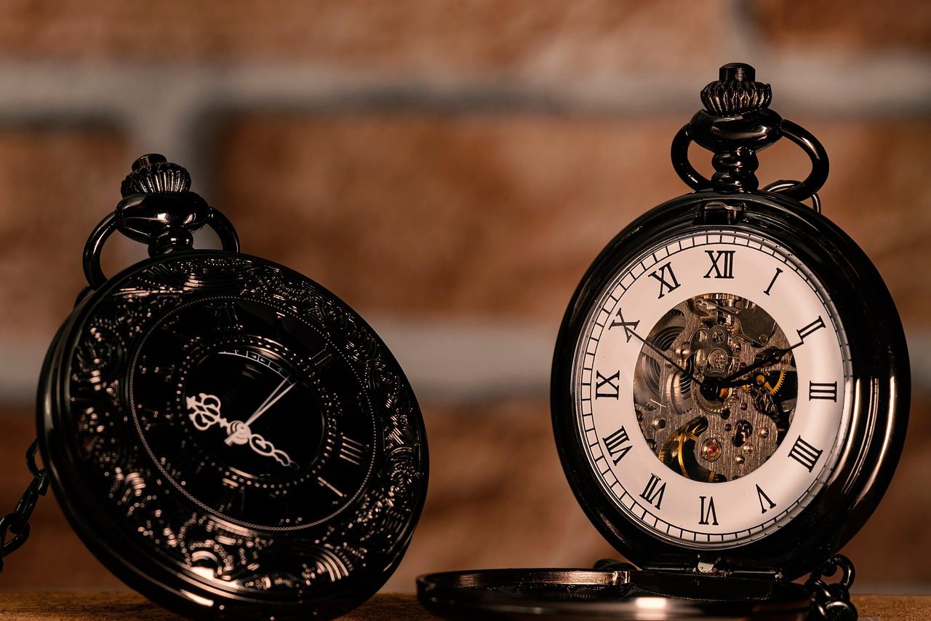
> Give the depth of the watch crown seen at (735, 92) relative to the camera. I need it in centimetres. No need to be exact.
20
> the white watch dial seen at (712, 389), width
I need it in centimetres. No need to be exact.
4
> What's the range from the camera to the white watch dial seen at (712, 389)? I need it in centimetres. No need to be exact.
19
